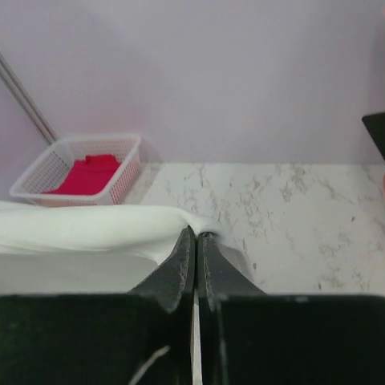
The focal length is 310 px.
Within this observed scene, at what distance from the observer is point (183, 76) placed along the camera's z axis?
2.406 feet

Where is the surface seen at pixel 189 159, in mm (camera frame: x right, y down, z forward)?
(-10, -98, 926)

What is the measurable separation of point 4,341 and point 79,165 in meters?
1.052

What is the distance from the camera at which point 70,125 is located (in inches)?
39.04

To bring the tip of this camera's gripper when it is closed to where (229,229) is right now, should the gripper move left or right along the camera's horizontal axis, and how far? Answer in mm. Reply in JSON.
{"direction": "right", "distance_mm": 81}

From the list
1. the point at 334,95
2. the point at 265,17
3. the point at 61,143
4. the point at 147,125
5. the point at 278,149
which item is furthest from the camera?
the point at 61,143

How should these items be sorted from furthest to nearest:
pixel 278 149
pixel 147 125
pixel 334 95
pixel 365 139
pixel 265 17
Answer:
pixel 147 125 → pixel 278 149 → pixel 365 139 → pixel 334 95 → pixel 265 17

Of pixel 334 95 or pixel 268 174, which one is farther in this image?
pixel 268 174

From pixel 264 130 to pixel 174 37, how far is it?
298 mm

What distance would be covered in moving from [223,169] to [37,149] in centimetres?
61.0

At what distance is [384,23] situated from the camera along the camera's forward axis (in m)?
0.525

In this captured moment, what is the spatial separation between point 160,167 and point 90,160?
23.8cm

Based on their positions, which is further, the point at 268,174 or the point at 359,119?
the point at 268,174

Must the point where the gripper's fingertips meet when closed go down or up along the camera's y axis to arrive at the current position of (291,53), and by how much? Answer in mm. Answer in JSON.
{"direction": "up", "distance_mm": 297}

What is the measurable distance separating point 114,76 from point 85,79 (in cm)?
9.3

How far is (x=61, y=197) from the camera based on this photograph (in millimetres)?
829

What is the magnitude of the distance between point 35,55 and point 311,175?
77.6 cm

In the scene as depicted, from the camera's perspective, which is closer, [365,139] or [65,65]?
[365,139]

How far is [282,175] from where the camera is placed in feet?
2.593

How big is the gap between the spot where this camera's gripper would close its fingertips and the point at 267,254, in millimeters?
526

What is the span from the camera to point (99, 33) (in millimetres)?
722

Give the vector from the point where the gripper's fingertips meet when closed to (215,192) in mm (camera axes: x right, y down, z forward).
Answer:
(57, -20, 665)

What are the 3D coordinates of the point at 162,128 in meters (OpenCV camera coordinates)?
(-0.083, -0.177, 0.873)

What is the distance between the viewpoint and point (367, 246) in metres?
0.590

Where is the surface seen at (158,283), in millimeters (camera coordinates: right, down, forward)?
(-9, 25, 85)

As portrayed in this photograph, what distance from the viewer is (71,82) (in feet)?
2.819

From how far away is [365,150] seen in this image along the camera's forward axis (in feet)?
2.334
